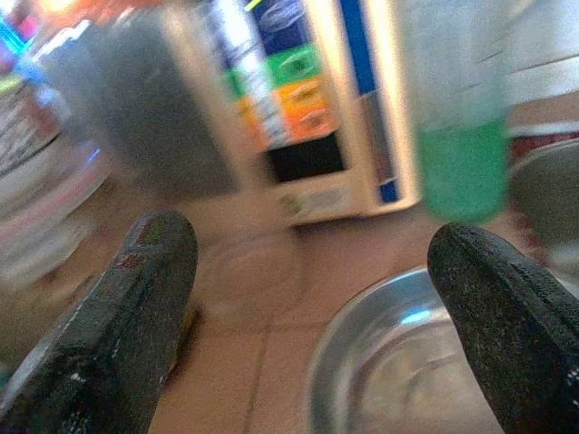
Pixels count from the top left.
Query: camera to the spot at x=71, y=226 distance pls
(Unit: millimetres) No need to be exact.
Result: About 198 millimeters.
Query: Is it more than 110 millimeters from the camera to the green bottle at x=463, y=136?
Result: Yep.
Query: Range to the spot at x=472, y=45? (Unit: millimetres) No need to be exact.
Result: About 206 millimeters.
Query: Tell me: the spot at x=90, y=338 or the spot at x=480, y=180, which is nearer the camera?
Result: The spot at x=90, y=338.
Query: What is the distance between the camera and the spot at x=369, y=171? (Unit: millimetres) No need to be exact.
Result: About 272 millimeters.
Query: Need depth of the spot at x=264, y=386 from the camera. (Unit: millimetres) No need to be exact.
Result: About 235 millimeters.
